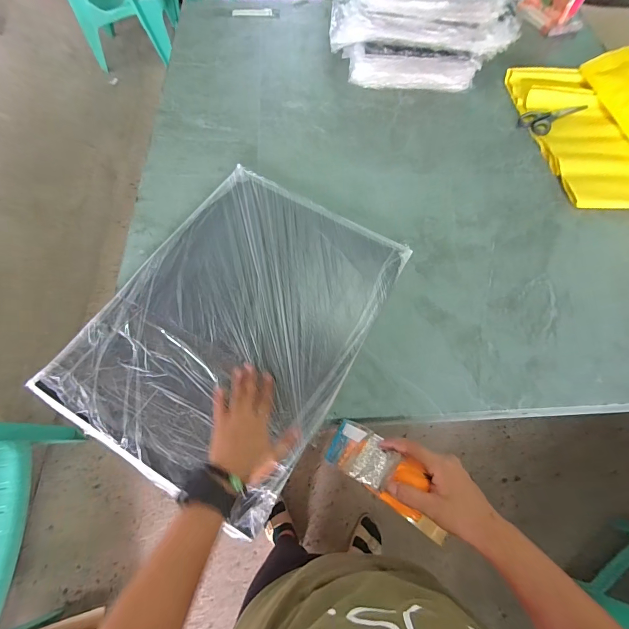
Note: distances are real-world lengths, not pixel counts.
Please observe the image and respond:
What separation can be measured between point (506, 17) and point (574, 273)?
62.4 centimetres

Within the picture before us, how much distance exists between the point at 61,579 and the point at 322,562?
48.30 inches

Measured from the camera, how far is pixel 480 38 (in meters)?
0.708

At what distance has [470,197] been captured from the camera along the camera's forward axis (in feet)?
2.176

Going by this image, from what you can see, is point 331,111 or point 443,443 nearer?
point 331,111

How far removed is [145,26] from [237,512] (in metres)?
2.614

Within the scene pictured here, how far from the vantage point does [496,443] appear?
4.187 ft

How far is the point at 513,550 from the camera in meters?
0.312

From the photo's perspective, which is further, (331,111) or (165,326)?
(331,111)

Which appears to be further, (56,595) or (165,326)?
(56,595)

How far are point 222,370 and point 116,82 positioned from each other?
2.412 m

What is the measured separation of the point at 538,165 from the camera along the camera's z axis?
0.713 meters

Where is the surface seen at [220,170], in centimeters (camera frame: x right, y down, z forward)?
(-19.7, -29.9, 67.4)

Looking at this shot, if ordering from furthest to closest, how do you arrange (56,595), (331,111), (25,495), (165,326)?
(56,595)
(25,495)
(331,111)
(165,326)

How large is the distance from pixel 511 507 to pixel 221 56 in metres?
1.704

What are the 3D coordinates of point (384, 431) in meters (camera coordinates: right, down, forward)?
(0.276, 0.460, 1.275)

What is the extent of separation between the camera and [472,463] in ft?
3.977

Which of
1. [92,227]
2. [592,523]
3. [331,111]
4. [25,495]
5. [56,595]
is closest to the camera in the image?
[331,111]

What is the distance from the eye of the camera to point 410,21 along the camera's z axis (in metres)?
0.714

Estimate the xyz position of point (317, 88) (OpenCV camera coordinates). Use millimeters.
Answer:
(7, -567, 811)

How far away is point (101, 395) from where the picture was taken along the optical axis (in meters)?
0.458

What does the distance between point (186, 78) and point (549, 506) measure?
1782 millimetres

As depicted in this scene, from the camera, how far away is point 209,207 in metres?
0.600
